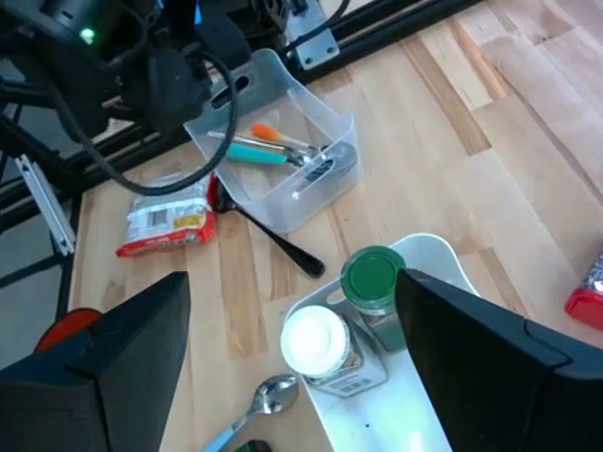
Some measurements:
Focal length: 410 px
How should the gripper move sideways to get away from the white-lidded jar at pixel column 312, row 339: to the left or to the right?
left
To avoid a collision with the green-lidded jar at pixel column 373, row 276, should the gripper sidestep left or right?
left
